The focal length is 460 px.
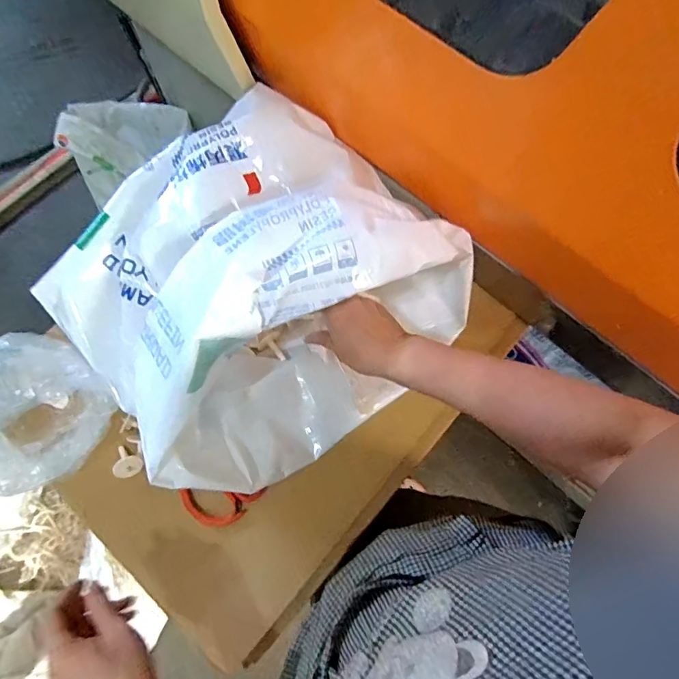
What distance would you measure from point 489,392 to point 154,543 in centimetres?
41.4

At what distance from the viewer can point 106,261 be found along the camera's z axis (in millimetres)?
553

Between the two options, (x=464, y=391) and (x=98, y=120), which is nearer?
(x=464, y=391)

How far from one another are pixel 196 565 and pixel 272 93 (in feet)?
1.89

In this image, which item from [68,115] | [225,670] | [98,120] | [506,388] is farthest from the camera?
[98,120]

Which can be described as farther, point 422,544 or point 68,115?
point 68,115

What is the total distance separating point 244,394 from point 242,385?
11 mm

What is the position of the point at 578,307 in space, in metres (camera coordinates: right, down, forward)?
(0.275, -0.037, 0.534)

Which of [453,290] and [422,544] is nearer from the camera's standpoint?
[422,544]

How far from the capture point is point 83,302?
54.6 cm

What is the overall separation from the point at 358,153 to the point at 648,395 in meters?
0.47

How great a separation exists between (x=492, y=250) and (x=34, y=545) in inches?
48.31

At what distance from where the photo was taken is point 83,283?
1.791ft

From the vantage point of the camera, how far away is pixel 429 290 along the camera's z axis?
60.4cm

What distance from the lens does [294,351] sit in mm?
617

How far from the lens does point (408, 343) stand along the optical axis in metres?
0.44

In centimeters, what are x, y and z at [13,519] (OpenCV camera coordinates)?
(-79.4, 43.8, 113.0)

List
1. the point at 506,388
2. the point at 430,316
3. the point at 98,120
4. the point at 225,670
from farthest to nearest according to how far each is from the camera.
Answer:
1. the point at 98,120
2. the point at 430,316
3. the point at 225,670
4. the point at 506,388

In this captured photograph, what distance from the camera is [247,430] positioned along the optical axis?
538 millimetres

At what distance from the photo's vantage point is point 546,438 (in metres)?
0.39

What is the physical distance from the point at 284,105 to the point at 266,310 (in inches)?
11.76

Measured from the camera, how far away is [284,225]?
441 mm

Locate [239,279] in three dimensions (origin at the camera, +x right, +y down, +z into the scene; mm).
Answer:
(-89, -53, 411)
